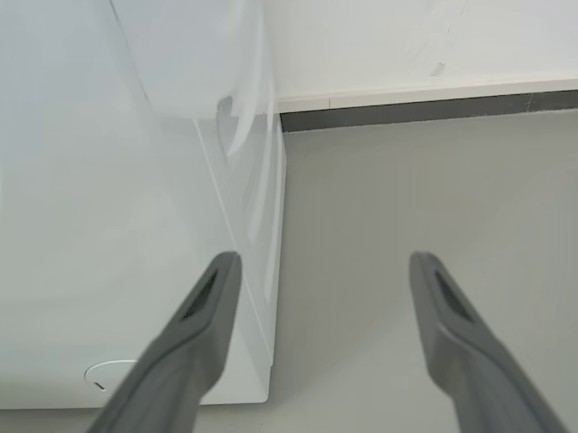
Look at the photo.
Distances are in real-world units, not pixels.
From the spot at (x=84, y=112) to the spot at (x=301, y=27) it is 645 millimetres.
In this photo, of the spot at (x=186, y=229) and the spot at (x=79, y=123), the one closer to the camera is the spot at (x=79, y=123).
The camera sees the spot at (x=84, y=112) at a depth of 217 millimetres.
The image puts the spot at (x=520, y=184) at a depth of 694 millimetres.
Of the spot at (x=39, y=285) and the spot at (x=563, y=47), the one farther from the camera is the spot at (x=563, y=47).
The Euclidean distance from the spot at (x=39, y=285) to the spot at (x=520, y=184) measures 698 millimetres.
